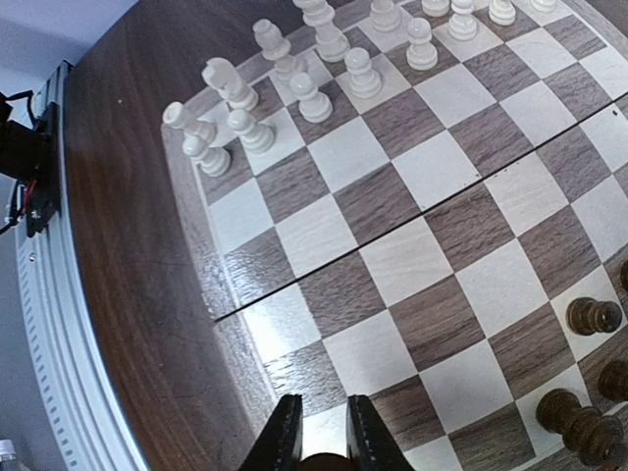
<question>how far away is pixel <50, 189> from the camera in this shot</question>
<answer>About 27.1 centimetres.</answer>
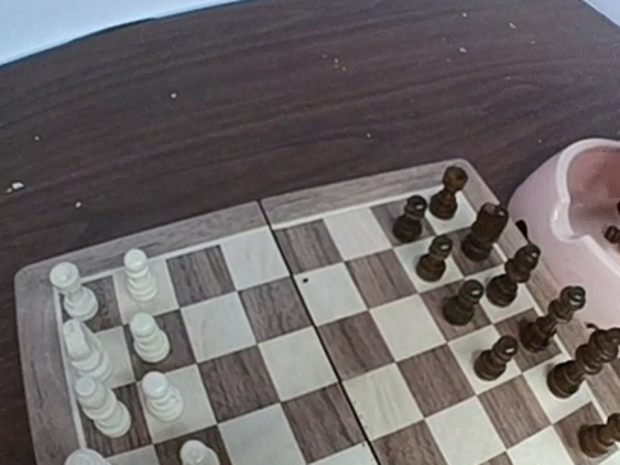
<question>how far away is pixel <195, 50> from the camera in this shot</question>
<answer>About 42.8 centimetres.</answer>
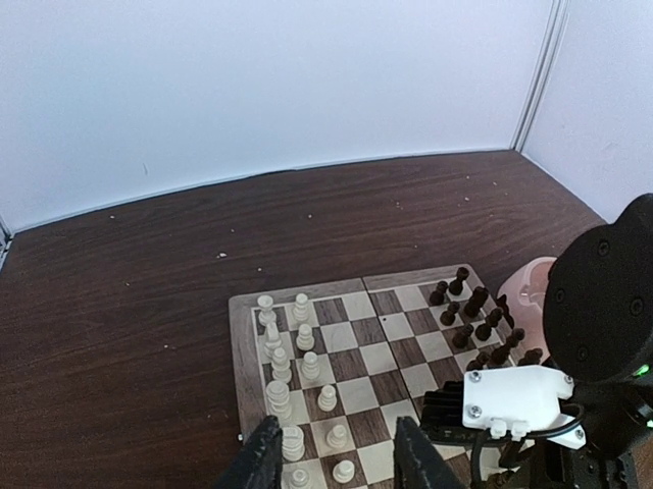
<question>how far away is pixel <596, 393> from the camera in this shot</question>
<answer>About 14.1 centimetres.</answer>
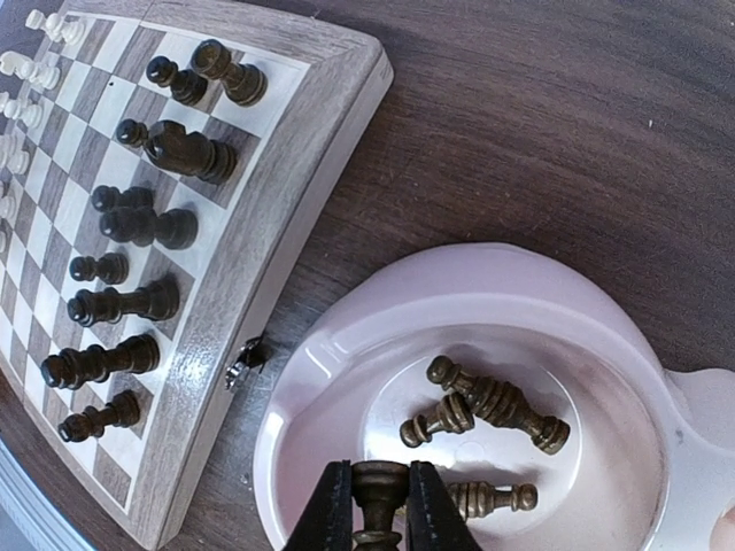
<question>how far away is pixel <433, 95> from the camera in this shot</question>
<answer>About 14.5 centimetres.</answer>
